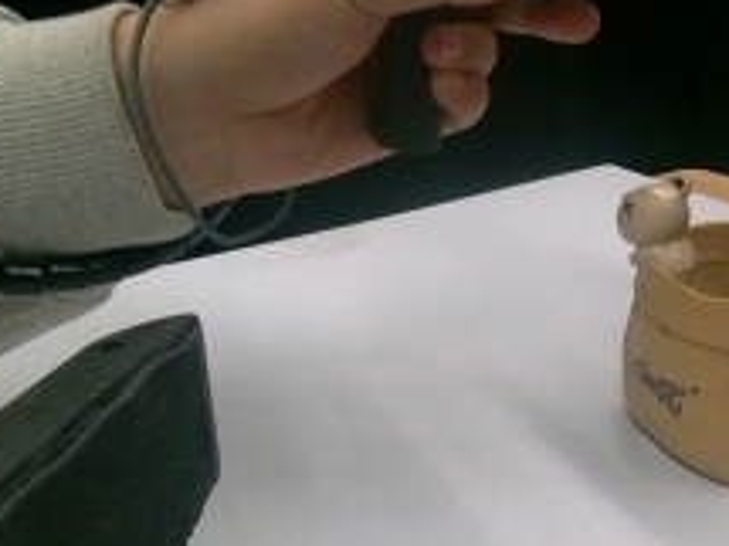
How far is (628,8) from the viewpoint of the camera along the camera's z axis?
1.32m

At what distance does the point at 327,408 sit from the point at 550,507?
0.12 m

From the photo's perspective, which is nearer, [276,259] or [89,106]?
[89,106]

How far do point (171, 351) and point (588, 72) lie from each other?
54.21 inches

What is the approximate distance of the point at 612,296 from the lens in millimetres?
411

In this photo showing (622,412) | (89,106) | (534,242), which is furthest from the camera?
(534,242)

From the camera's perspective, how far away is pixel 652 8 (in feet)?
4.37

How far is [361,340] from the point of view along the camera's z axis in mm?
407

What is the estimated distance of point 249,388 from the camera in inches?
14.82

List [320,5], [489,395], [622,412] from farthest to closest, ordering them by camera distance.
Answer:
[489,395] → [622,412] → [320,5]

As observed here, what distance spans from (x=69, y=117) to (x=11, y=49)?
3.0cm

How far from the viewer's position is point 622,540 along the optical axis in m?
0.24

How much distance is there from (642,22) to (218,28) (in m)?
1.30

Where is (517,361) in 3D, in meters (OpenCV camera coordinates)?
(0.076, 0.044, 0.360)

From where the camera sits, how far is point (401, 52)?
0.815ft

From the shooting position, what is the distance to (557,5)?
249 mm

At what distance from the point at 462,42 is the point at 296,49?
0.179ft

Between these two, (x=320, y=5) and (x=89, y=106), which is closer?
(x=320, y=5)

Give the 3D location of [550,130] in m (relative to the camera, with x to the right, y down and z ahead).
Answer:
(0.345, -0.264, 1.332)

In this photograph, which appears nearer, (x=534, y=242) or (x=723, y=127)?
(x=534, y=242)

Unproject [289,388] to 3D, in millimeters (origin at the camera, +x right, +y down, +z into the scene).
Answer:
(-34, 56, 370)

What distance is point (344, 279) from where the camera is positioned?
0.49m

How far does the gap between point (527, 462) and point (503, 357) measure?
8.6cm
